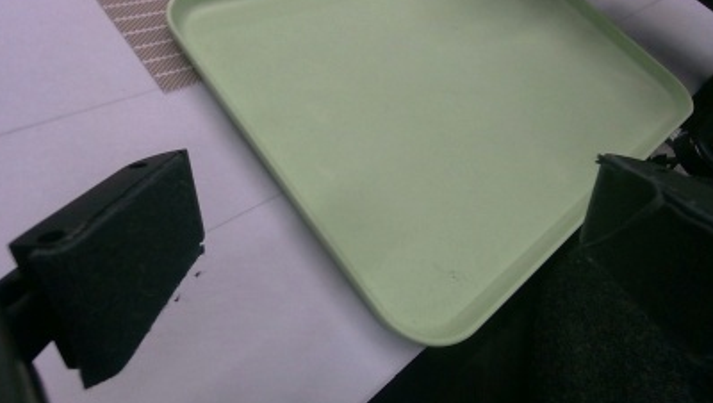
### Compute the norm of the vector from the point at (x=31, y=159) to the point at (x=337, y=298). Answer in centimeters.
Roughly 15.7cm

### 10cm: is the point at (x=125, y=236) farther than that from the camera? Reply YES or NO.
NO

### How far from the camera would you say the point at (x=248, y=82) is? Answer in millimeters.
Roughly 237mm

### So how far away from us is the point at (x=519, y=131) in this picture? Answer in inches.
Roughly 10.9in

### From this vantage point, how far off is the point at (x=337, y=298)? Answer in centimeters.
Roughly 18.7cm

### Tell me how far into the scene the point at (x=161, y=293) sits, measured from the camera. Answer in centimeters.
Roughly 7.5cm

